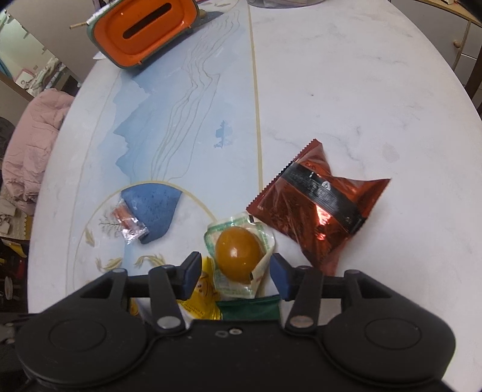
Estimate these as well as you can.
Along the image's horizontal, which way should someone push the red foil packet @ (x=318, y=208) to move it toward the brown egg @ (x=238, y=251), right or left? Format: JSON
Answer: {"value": "left"}
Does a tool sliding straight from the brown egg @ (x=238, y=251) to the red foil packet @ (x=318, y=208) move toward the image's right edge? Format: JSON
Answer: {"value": "yes"}
